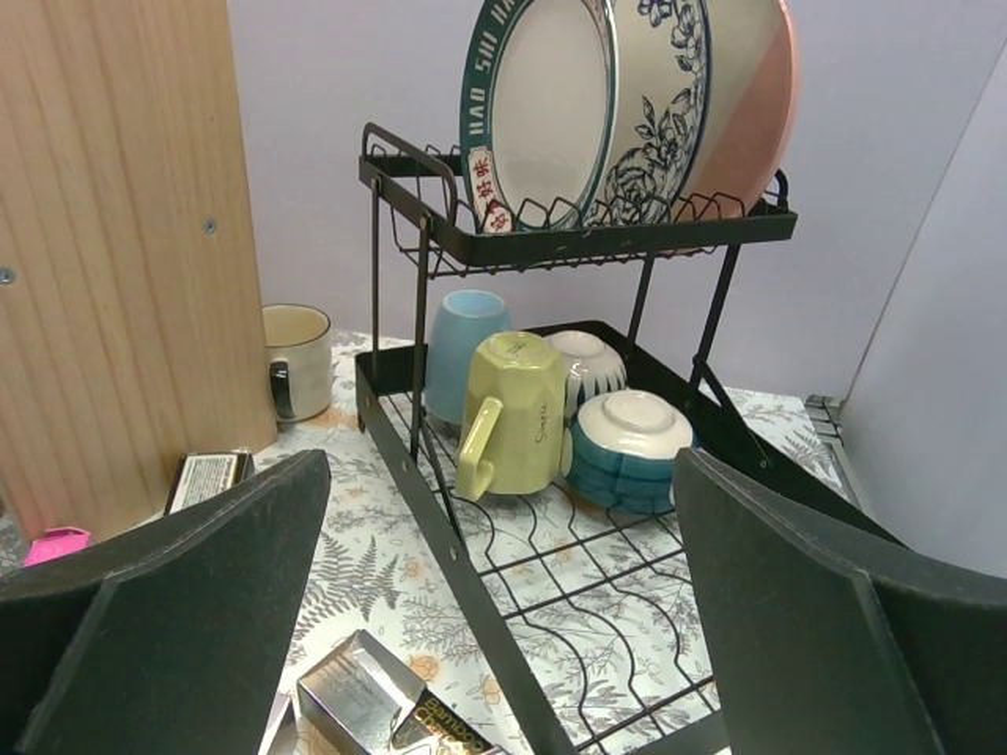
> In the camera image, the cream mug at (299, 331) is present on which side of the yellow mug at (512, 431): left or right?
Left
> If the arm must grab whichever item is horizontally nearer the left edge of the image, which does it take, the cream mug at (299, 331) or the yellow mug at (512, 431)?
The cream mug
